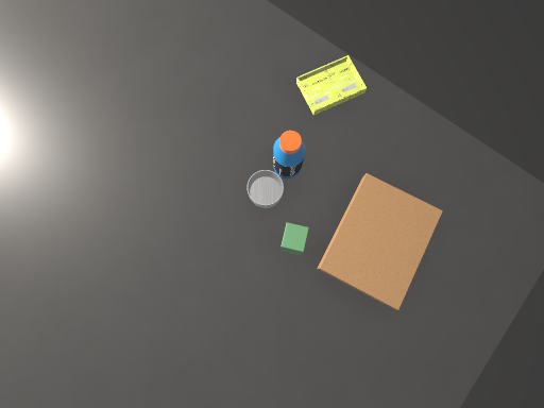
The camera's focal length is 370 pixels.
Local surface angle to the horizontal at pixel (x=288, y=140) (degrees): 0 degrees
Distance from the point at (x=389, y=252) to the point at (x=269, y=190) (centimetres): 21.2 centimeters
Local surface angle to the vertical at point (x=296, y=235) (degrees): 90 degrees
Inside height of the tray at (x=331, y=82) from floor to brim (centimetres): 1.4 centimeters
